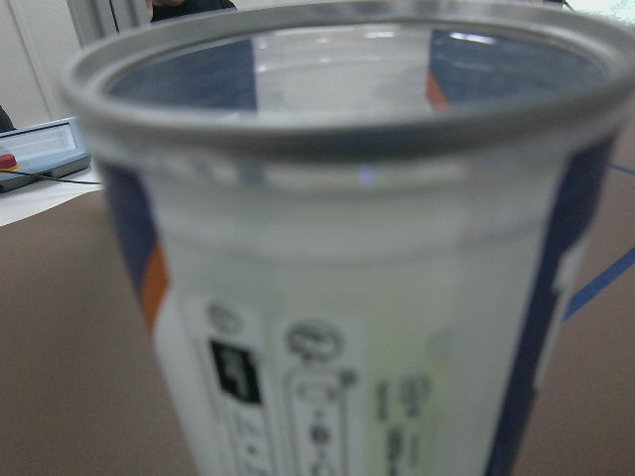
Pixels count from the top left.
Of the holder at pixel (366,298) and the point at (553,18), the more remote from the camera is the point at (553,18).
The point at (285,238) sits 9.0 centimetres from the camera.
